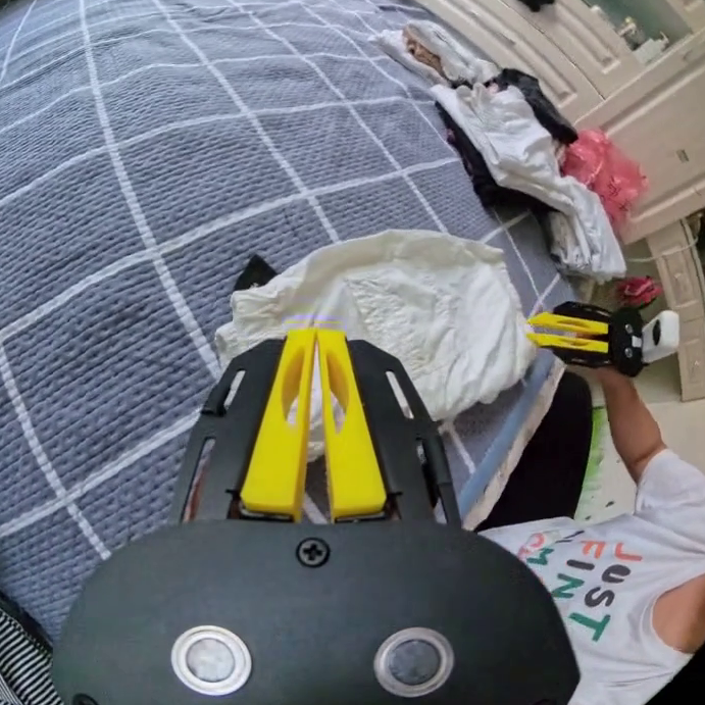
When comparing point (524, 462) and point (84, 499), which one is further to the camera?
point (524, 462)

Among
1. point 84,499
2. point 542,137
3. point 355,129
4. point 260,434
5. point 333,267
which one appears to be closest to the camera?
point 260,434

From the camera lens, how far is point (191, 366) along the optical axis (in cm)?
20.9

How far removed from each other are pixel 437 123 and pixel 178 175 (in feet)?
1.630

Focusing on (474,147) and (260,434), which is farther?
(474,147)

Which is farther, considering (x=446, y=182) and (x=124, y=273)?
(x=446, y=182)

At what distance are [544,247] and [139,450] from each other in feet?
2.494

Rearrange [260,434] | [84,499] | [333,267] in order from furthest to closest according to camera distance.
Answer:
[333,267]
[84,499]
[260,434]

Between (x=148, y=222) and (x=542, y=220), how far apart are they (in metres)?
0.745

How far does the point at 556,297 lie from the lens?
20.49 inches

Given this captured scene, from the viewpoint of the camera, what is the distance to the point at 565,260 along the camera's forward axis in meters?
0.526

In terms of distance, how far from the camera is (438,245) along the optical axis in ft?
1.076

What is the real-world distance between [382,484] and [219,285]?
0.225 metres

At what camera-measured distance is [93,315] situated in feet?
0.562

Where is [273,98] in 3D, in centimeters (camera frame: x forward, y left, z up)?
(29.2, 10.0, 35.6)

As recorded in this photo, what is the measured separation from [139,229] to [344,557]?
0.288m

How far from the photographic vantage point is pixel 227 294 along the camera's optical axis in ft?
0.765

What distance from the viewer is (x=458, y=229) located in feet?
1.309

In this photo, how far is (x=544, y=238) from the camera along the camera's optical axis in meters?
0.548

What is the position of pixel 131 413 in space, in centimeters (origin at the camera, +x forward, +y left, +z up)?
(17.9, 17.1, -5.2)

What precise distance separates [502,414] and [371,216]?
1.038 ft

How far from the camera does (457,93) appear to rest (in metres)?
0.389

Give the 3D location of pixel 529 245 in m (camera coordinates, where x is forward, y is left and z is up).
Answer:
(0.502, -0.366, 0.208)
